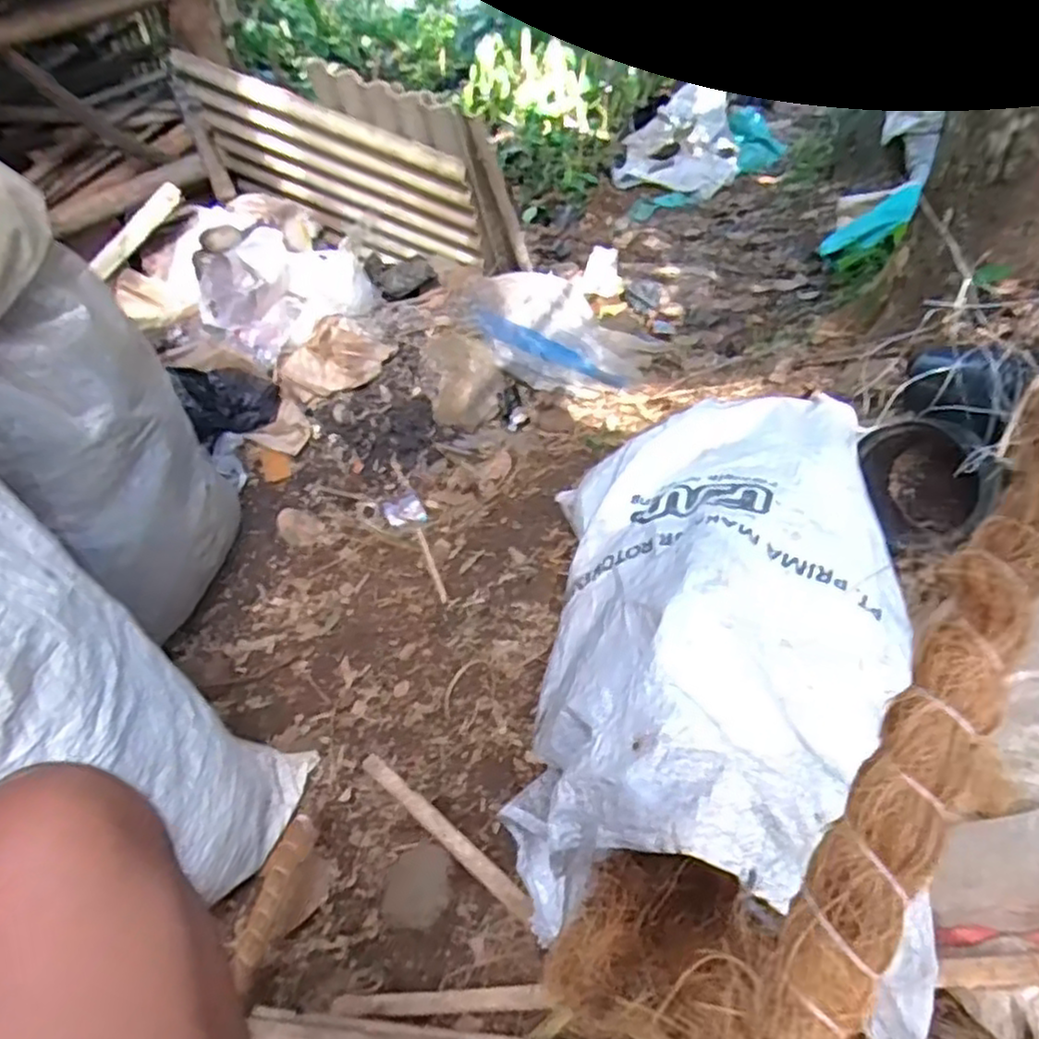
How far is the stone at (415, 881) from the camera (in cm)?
79.3
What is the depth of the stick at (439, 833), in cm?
83.3
